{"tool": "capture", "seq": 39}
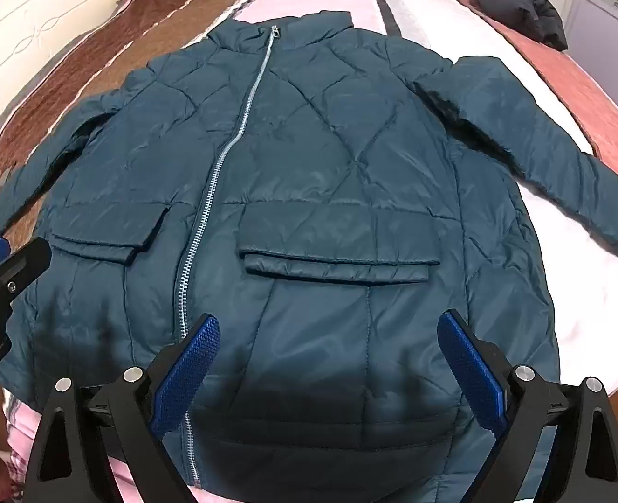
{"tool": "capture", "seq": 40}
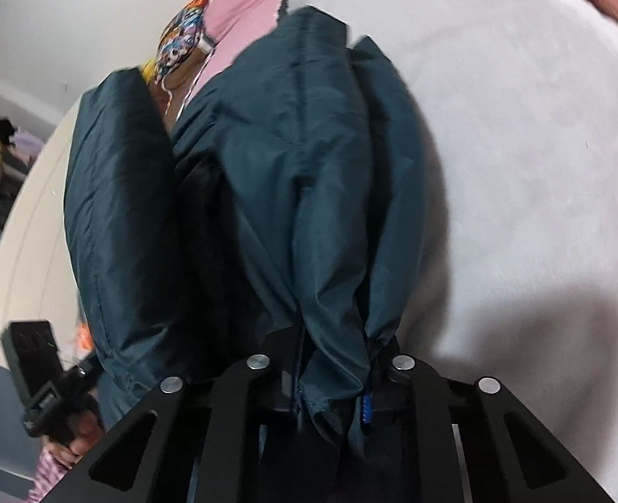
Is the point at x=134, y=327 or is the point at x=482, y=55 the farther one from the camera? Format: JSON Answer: {"result": "point at x=482, y=55"}
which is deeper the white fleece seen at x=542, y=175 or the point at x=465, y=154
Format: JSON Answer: {"result": "point at x=465, y=154"}
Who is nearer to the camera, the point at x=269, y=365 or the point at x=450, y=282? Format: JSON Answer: {"result": "point at x=269, y=365"}
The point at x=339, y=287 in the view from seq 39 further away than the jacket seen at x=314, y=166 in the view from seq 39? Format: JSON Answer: {"result": false}
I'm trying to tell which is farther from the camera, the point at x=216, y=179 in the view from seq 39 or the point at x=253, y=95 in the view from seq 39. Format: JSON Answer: {"result": "point at x=253, y=95 in the view from seq 39"}
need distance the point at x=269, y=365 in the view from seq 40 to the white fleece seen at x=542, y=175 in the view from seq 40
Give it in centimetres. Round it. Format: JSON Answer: {"result_cm": 14}
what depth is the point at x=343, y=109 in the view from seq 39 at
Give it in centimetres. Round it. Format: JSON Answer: {"result_cm": 27}
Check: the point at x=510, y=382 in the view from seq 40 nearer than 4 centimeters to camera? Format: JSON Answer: {"result": false}
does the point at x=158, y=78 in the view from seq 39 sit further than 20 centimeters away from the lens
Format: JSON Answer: {"result": true}
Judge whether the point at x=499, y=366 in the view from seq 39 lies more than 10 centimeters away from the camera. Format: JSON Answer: {"result": false}
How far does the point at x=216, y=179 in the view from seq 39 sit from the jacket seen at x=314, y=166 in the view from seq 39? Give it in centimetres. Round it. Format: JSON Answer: {"result_cm": 8}
